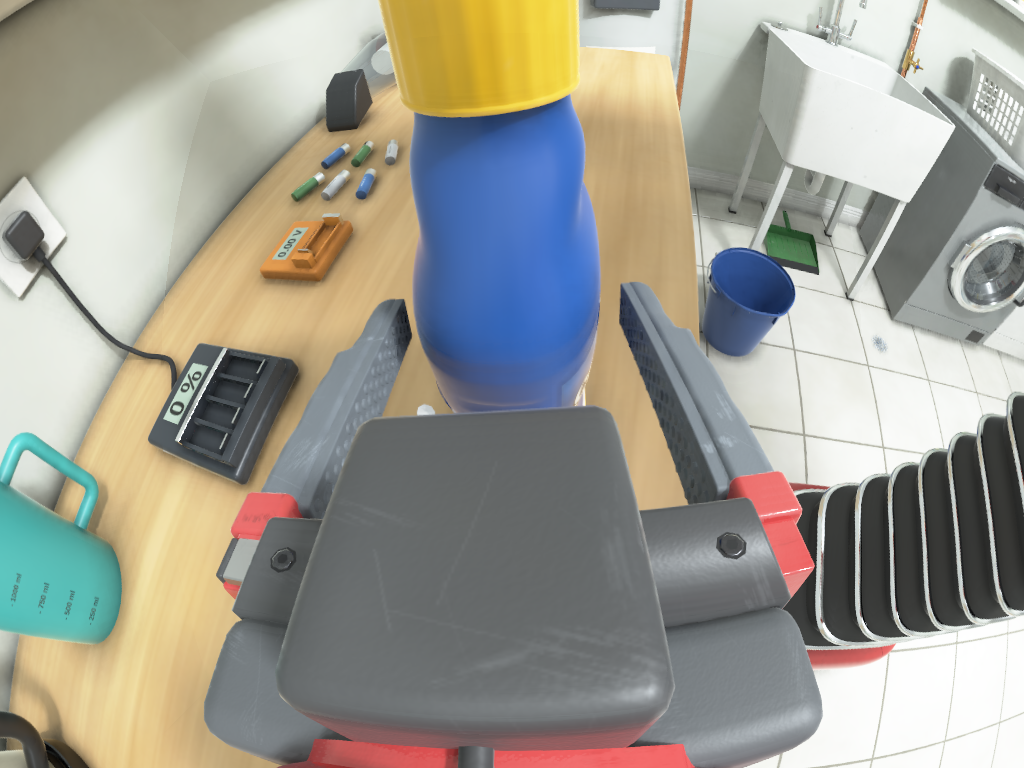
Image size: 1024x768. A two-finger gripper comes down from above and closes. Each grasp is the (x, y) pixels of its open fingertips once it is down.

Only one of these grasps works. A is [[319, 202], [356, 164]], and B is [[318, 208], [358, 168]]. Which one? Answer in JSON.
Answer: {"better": "B", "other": "blocked"}

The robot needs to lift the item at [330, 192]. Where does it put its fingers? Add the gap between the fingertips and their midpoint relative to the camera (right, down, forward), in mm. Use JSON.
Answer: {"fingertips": [[317, 208], [359, 168]], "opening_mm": 87, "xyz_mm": [-214, -243, 488]}

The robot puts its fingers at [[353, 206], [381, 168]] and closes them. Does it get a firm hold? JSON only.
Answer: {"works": true}

